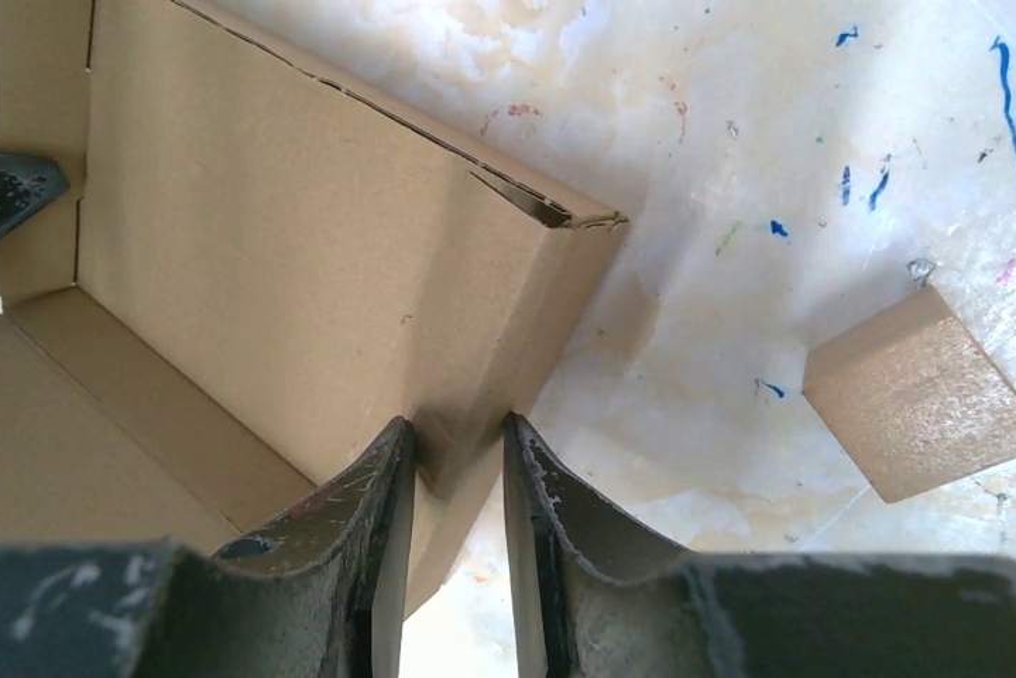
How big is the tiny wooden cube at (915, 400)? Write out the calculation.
Real span ≈ 3.0 cm
Edge pixels: (858, 325), (970, 472)
Span in the image = √((970 - 858)² + (472 - 325)²) = 185 px
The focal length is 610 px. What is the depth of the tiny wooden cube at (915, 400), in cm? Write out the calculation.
Distance = focal length · real span / span in the image = 610 · 3.0 / 185 = 9.9 cm
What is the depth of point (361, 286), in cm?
16.9
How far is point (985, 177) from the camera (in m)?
0.105
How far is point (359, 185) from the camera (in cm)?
16.2
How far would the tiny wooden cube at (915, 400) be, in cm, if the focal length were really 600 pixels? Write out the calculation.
Distance = focal length · real span / span in the image = 600 · 3.0 / 185 = 9.7 cm
